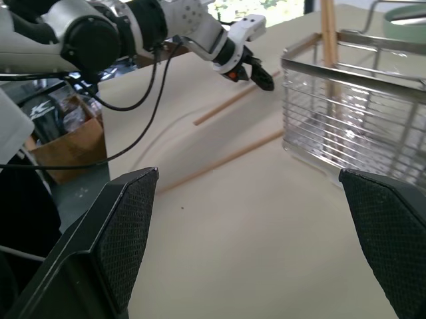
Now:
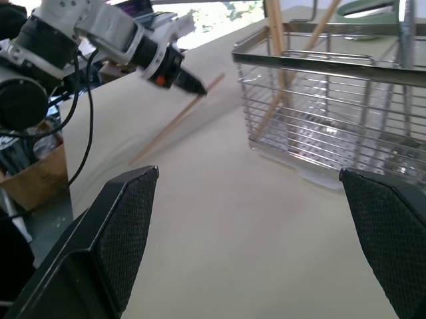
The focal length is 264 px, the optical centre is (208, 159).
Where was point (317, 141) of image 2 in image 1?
[352, 150]
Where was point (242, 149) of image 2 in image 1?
[275, 148]
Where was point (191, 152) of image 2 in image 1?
[225, 145]
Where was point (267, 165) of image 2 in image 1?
[298, 166]
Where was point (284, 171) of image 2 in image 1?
[314, 175]
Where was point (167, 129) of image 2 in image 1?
[202, 120]
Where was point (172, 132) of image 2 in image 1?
[207, 123]
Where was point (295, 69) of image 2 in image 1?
[342, 82]
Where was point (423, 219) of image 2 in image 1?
on the gripper
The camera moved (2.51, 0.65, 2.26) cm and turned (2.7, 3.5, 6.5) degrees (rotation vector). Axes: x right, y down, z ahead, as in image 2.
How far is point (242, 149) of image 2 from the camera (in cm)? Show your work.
Match in image 1: (275, 148)
Lens distortion: small
Corrected for the turn = (275, 148) rotated by (-2.7, -3.5, -6.5) degrees = (257, 154)
Disparity in x = 257 − 242 = 15 px
Pixels from centre = 257 − 208 = 49 px
Depth = (focal length × move right − pixels from centre × move ahead) ÷ disparity = (264 × 2.51 − 49 × 2.26) ÷ 15 = (662.64 − 110.74) ÷ 15 = 551.9 ÷ 15 = 36.8 cm
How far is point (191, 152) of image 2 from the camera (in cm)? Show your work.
Match in image 1: (225, 145)
Lens distortion: small
Corrected for the turn = (225, 145) rotated by (-2.7, -3.5, -6.5) degrees = (208, 157)
Disparity in x = 208 − 191 = 17 px
Pixels from centre = 208 − 208 = 0 px
Depth = (focal length × move right − pixels from centre × move ahead) ÷ disparity = (264 × 2.51 − 0 × 2.26) ÷ 17 = (662.64 − 0) ÷ 17 = 662.64 ÷ 17 = 39.0 cm
